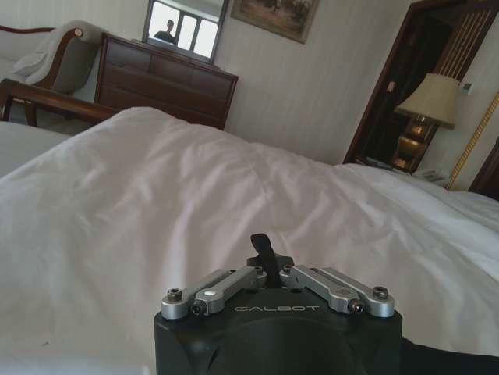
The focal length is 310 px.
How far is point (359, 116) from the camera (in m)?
3.61
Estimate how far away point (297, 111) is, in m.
3.48
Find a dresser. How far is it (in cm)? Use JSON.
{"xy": [141, 74], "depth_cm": 263.7}
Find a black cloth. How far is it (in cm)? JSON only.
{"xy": [164, 35], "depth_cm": 295.2}
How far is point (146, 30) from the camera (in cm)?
288.6
